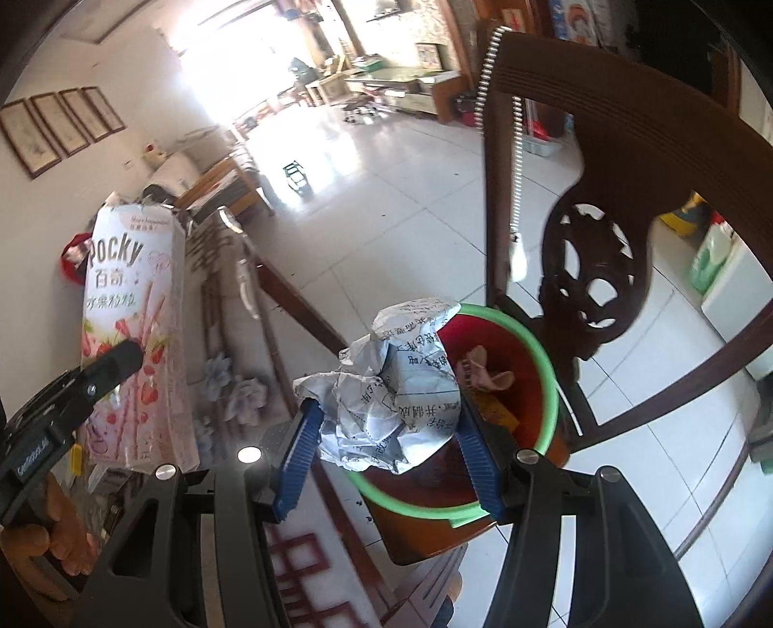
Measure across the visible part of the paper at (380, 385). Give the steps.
True size ≈ 6.5 cm
Opposite edges: (293, 385), (458, 386)
Apparent size = √((458 − 293)² + (386 − 385)²) = 165 px
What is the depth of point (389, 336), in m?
0.108
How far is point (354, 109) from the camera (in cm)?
257.4
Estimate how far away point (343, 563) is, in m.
0.196
